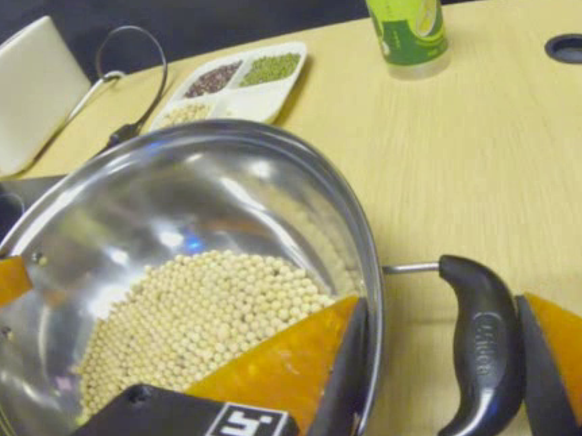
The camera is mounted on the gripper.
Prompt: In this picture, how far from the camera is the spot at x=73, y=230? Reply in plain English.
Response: About 0.28 metres.

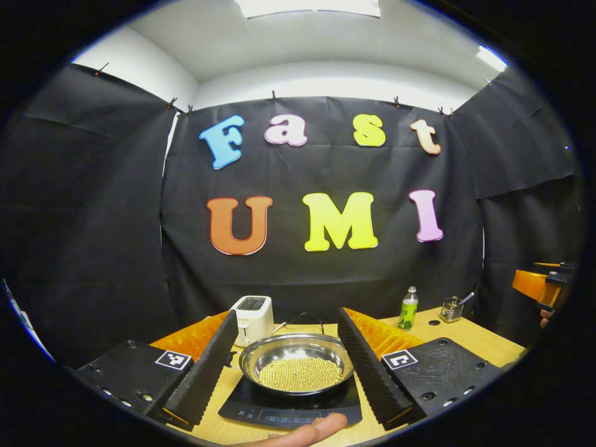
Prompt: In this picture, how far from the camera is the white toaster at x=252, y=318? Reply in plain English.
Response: About 0.53 metres.

